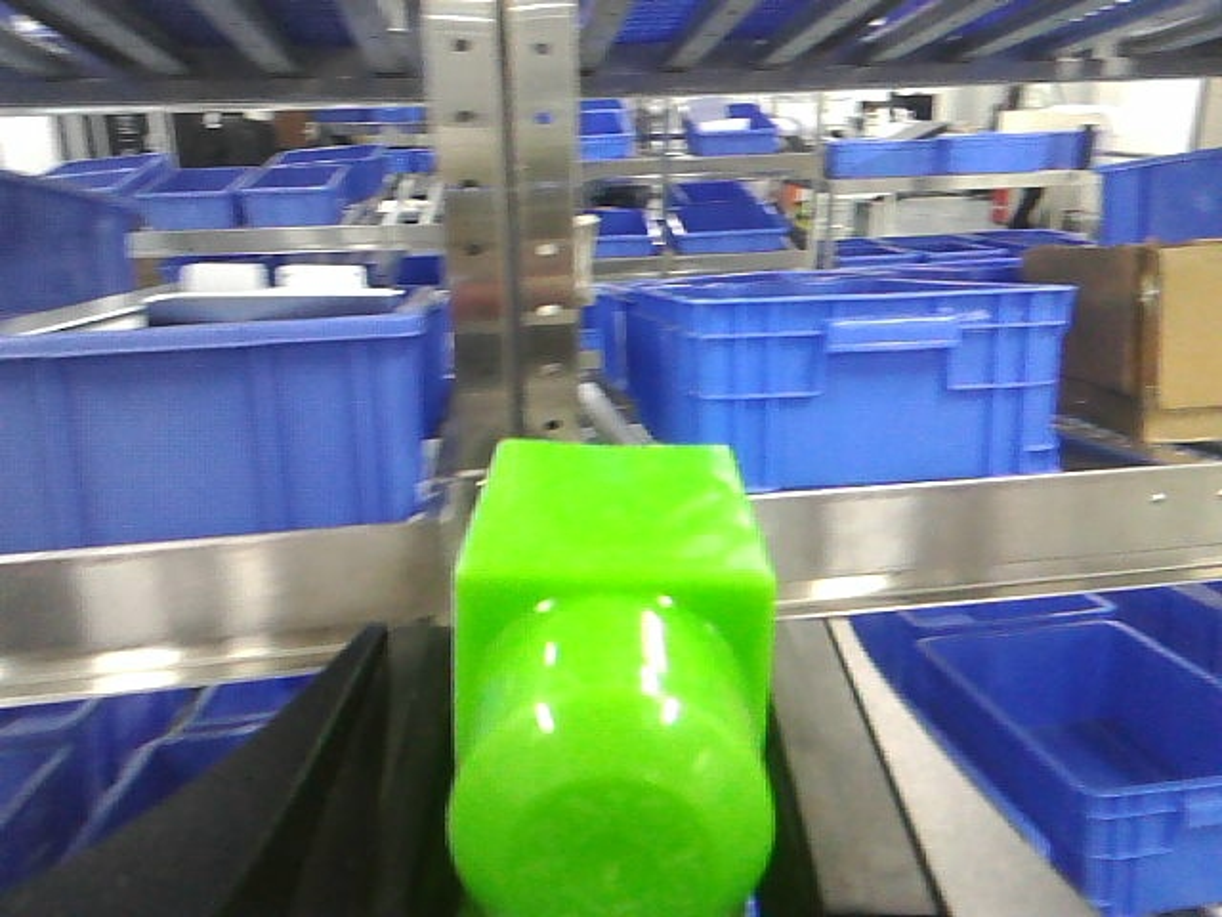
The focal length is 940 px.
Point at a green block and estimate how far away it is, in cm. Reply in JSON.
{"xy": [613, 545], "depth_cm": 9.2}
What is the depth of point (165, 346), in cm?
64.1
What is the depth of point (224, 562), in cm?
65.3
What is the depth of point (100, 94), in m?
1.001
